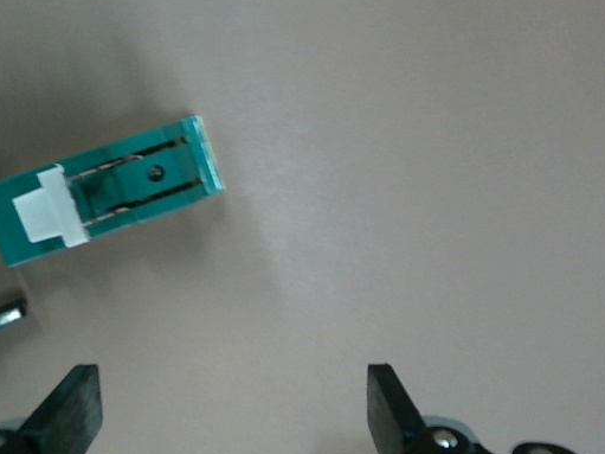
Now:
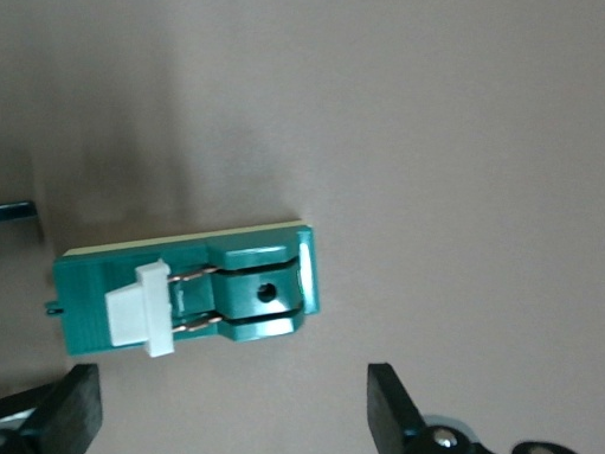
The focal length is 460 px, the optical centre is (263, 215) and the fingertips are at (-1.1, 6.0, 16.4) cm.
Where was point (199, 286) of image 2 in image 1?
[102, 184]
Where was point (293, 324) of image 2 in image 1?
[190, 196]
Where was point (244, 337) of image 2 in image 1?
[146, 215]
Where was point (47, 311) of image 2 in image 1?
out of view
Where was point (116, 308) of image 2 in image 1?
[25, 209]
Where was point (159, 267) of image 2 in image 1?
[53, 168]
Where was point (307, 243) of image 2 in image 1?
[193, 128]
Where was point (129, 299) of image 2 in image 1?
[34, 199]
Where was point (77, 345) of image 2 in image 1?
[12, 256]
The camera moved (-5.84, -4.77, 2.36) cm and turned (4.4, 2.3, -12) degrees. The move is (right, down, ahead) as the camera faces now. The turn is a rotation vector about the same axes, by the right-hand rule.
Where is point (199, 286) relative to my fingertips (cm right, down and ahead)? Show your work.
Match in image 1: (102, 184)
Lens distortion: small
With the camera's turn undone = (102, 184) rotated by (-4.4, -2.3, 12) degrees = (88, 184)
Parallax in x = 88 − 199 = -111 px
Pixels from centre = 88 − 263 = -175 px
Depth = (focal length × move right − pixels from centre × move ahead) / parallax = (460 × (-5.84) − (-175) × 2.36) / (-111) = (-2686.4 − (-413)) / (-111) = -2273.4 / (-111) = 20.5 cm
Right of the camera = (x − centre x) × depth / focal length = (199 − 263) × 20.5 / 460 = -2.9 cm
Down from the camera = (y − centre y) × depth / focal length = (286 − 215) × 20.5 / 460 = 3.2 cm
From the fingertips = (right, down, depth) − fingertips = (-2.9, 3.2, 20.5) − (-1.1, 6.0, 16.4) = (-1.8, -2.8, 4.1) cm
Between the fingers? no
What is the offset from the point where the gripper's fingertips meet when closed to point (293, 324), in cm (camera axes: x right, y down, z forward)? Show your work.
Match in image 1: (190, 196)
Lens distortion: small
With the camera's turn undone = (190, 196) rotated by (-4.4, -2.3, 12) degrees = (173, 214)
Parallax in x = 173 − 293 = -120 px
Pixels from centre = 173 − 263 = -90 px
Depth = (focal length × move right − pixels from centre × move ahead) / parallax = (460 × (-5.84) − (-90) × 2.36) / (-120) = (-2686.4 − (-212.4)) / (-120) = -2474 / (-120) = 20.6 cm
Right of the camera = (x − centre x) × depth / focal length = (293 − 263) × 20.6 / 460 = 1.3 cm
Down from the camera = (y − centre y) × depth / focal length = (324 − 215) × 20.6 / 460 = 4.9 cm
From the fingertips = (right, down, depth) − fingertips = (1.3, 4.9, 20.6) − (-1.1, 6.0, 16.4) = (2.4, -1.1, 4.2) cm
Between the fingers? no
